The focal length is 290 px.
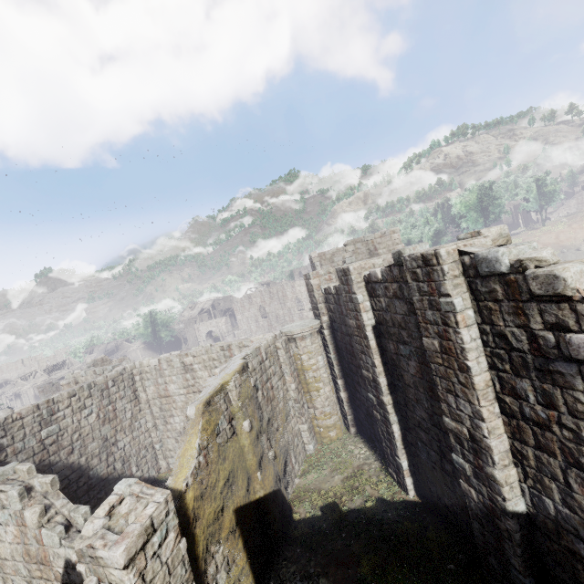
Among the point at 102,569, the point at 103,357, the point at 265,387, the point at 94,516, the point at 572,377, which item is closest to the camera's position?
the point at 572,377

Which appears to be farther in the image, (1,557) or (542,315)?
(1,557)

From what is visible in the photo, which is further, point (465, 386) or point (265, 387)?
point (265, 387)

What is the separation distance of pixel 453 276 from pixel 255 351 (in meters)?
8.54

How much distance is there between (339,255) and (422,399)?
19.2 m

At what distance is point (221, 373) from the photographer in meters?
10.5

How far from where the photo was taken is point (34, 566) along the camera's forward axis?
22.2ft

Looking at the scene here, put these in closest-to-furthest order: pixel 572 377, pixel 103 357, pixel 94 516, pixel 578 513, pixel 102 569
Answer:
pixel 572 377 → pixel 578 513 → pixel 102 569 → pixel 94 516 → pixel 103 357

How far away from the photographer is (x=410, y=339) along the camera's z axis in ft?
27.4

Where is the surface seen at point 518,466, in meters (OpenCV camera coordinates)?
(4.57, 3.52, 5.89)

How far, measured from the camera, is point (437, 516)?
364 inches

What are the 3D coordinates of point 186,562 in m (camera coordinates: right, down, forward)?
(-2.32, 5.97, 6.44)

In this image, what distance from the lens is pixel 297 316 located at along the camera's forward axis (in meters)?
56.1

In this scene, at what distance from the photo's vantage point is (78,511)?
6.84 m

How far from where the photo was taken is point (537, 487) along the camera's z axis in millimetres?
5586

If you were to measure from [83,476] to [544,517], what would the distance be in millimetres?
17632

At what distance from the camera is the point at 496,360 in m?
5.71

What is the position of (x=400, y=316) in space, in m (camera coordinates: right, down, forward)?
(3.15, 0.71, 8.52)

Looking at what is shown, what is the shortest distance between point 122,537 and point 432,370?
23.8 ft

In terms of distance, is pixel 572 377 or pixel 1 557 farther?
pixel 1 557

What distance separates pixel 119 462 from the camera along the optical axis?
51.4 ft

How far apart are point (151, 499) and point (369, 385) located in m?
7.71

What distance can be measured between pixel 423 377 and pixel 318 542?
6.75 m
